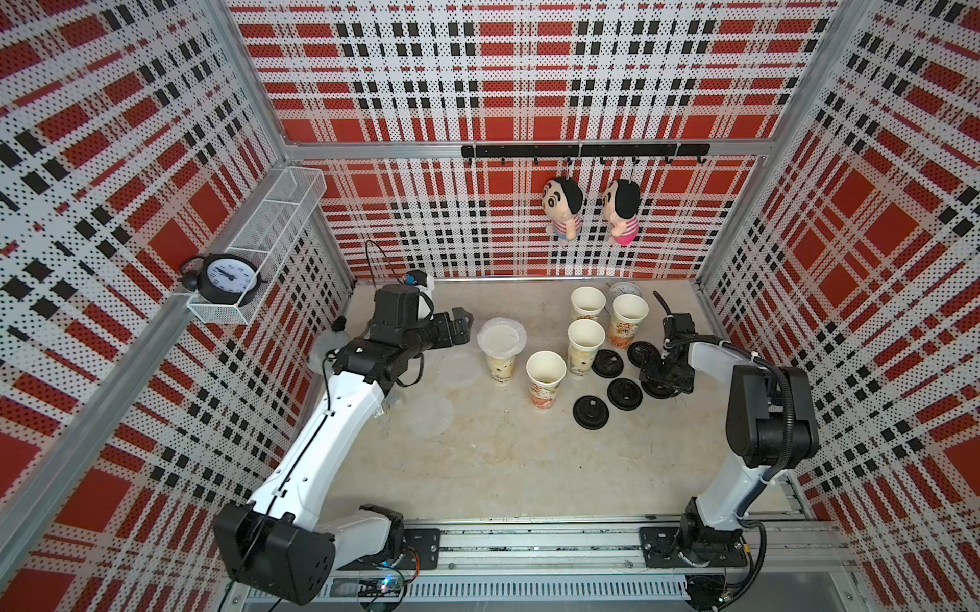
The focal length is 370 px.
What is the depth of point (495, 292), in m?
1.211
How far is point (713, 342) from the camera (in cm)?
68.4
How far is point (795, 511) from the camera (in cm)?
81.4
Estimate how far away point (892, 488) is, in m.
0.657
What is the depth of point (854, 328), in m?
0.728
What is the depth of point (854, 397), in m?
0.729
